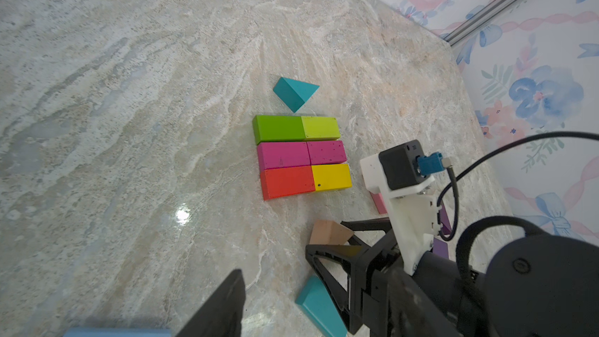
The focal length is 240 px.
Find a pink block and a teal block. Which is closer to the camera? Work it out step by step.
Pink block: pixel (278, 154), depth ≈ 26.8 cm
Teal block: pixel (294, 92), depth ≈ 29.6 cm
Comparison: 26.8 < 29.6
Answer: pink block
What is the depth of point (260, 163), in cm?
26.1
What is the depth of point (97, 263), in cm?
17.2
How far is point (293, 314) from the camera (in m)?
0.236
